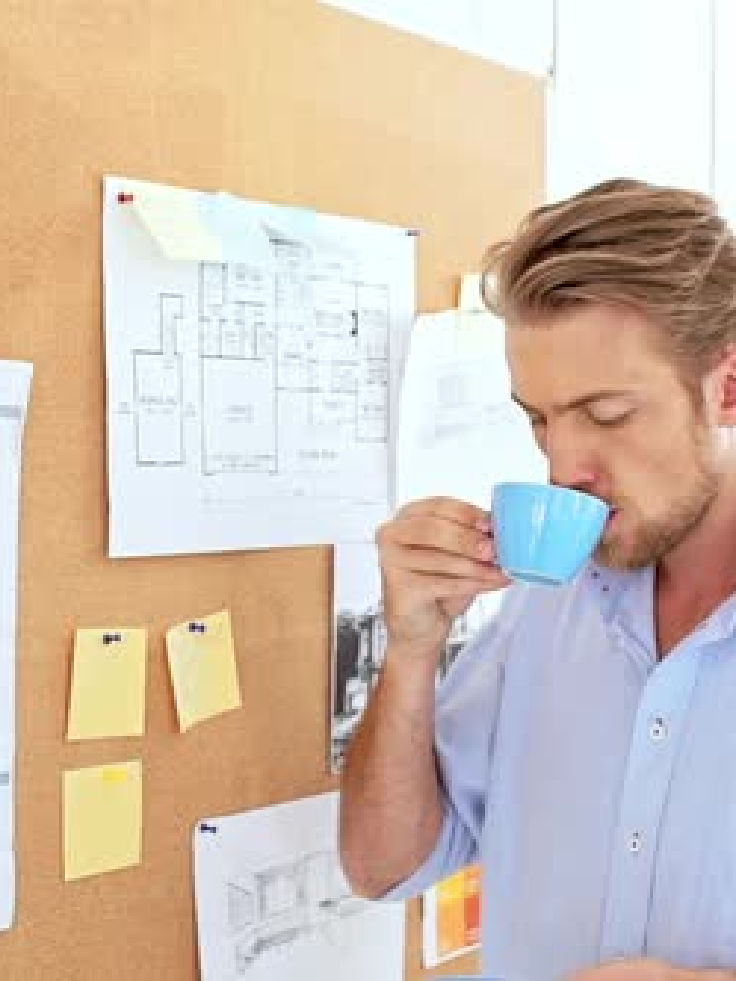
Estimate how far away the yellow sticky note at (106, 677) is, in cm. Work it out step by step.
Edge pixels: (106, 627), (106, 739)
Actual span ~ 8.7 cm
Apparent span = 739 - 627 = 112 px
Focal length ~ 1710 px
Distance from the camera = focal length * actual span / apparent span = 1710 * 8.7 / 112 = 132.8 cm
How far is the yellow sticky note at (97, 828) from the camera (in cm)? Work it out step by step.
Edge pixels: (101, 764), (101, 875)
Actual span ~ 8.6 cm
Apparent span = 875 - 764 = 111 px
Distance from the camera = focal length * actual span / apparent span = 1710 * 8.6 / 111 = 132.5 cm
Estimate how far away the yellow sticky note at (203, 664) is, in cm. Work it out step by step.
Edge pixels: (195, 618), (211, 719)
Actual span ~ 8.5 cm
Apparent span = sqrt((211 - 195)**2 + (719 - 618)**2) = 102 px
Distance from the camera = focal length * actual span / apparent span = 1710 * 8.5 / 102 = 142.5 cm
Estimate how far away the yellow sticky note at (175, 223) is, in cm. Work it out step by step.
Edge pixels: (129, 189), (223, 259)
Actual span ~ 9.2 cm
Apparent span = sqrt((223 - 129)**2 + (259 - 189)**2) = 117 px
Distance from the camera = focal length * actual span / apparent span = 1710 * 9.2 / 117 = 134.5 cm
